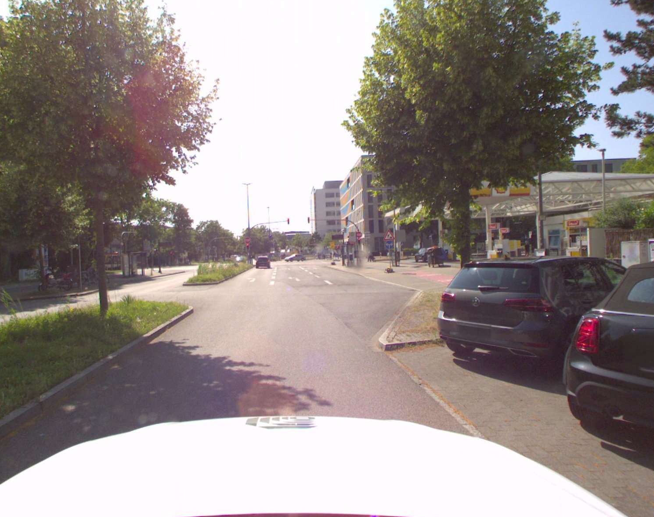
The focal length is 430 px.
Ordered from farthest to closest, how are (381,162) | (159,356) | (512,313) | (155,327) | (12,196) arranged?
(12,196)
(381,162)
(155,327)
(159,356)
(512,313)

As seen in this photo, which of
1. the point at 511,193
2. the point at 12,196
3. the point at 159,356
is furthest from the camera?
the point at 511,193

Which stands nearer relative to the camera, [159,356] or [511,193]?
[159,356]

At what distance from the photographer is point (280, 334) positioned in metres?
8.03

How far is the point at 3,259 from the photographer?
2974cm

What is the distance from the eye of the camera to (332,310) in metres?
11.8

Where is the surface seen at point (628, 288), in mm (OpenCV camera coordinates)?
(2496, 251, 3931)

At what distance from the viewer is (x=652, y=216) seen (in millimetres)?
16724

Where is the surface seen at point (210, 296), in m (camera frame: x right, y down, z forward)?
(-4.46, 1.43, 15.72)

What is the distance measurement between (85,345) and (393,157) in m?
7.45

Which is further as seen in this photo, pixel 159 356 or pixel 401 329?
pixel 401 329

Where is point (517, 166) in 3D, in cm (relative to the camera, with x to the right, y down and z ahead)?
(358, -175, 869)

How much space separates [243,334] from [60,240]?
15.9m

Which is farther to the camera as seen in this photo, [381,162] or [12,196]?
[12,196]

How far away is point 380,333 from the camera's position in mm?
7783

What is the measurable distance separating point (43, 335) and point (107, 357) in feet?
6.51

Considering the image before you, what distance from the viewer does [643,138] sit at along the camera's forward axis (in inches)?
511

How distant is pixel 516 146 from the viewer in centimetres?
875

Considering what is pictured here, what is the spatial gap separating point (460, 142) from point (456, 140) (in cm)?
42

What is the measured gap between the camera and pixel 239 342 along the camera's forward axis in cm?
736

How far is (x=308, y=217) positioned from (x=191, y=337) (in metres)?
51.8

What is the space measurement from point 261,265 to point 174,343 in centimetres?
4349

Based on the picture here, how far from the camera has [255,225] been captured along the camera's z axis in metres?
59.2
